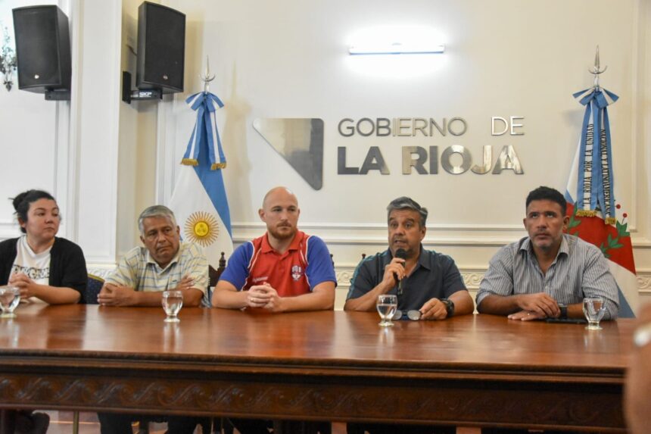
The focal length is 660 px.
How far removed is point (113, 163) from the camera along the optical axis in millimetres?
4418

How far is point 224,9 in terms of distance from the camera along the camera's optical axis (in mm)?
4762

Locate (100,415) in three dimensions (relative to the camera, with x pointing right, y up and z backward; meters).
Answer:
(-0.86, -0.76, -2.54)

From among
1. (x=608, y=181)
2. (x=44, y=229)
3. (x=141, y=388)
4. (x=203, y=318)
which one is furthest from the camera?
(x=608, y=181)

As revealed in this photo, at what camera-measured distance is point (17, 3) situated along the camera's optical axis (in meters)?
4.86

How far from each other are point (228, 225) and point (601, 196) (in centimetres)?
244

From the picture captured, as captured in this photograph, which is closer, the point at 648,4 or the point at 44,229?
the point at 44,229

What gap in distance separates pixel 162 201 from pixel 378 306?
2.89 meters

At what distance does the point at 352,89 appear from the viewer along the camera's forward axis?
4641mm

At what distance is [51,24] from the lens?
4367mm

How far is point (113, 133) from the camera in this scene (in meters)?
4.43

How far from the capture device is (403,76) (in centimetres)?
461

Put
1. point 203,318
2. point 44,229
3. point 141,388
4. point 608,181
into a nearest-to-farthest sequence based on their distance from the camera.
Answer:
point 141,388 < point 203,318 < point 44,229 < point 608,181

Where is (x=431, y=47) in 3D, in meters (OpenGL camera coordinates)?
(0.73, 1.17, -4.56)

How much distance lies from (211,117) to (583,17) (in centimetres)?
261

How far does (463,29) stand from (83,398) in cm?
378

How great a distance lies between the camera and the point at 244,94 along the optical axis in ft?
15.5

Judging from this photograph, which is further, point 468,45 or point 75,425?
point 468,45

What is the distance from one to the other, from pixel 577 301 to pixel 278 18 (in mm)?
2996

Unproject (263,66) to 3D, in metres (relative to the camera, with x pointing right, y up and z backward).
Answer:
(-0.44, 1.07, -4.71)

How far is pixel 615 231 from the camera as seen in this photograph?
4.16 m

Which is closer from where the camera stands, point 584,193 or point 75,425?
point 75,425

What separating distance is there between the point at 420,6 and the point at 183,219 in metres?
2.22
